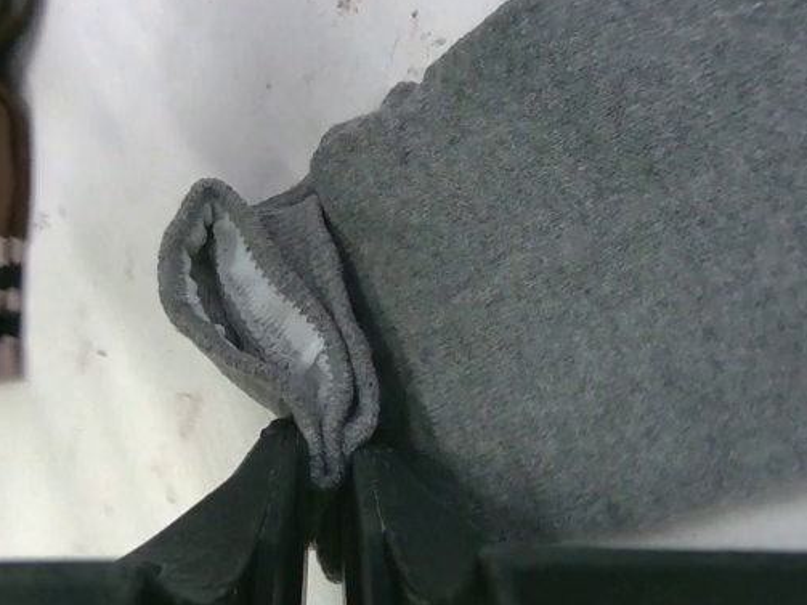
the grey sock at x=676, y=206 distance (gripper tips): 8.0 cm
